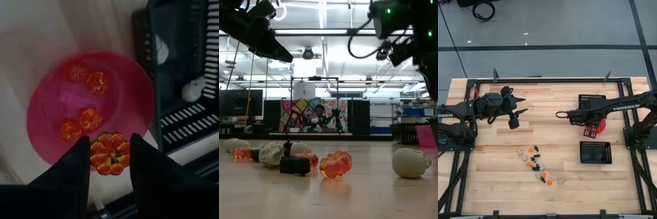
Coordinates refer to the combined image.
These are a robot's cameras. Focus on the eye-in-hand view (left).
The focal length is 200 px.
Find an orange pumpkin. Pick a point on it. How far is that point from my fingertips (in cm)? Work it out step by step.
Where the fingertips would meet: pixel (106, 144), depth ≈ 10.9 cm
Orange pumpkin: pixel (110, 151), depth ≈ 10.0 cm
Ahead = object depth − fingertip depth = 10.0 − 10.9 = -0.9 cm
Right of the fingertips ≈ 0.1 cm
Down from the fingertips ≈ 0.2 cm
Straight-line distance = √(ahead² + right² + down²) = √((-0.9)² + 0.1² + 0.2²) = 0.9 cm
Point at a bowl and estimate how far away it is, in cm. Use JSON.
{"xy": [51, 104], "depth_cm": 20.0}
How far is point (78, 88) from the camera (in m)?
0.20
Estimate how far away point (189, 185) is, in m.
0.06
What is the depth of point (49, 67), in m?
0.19
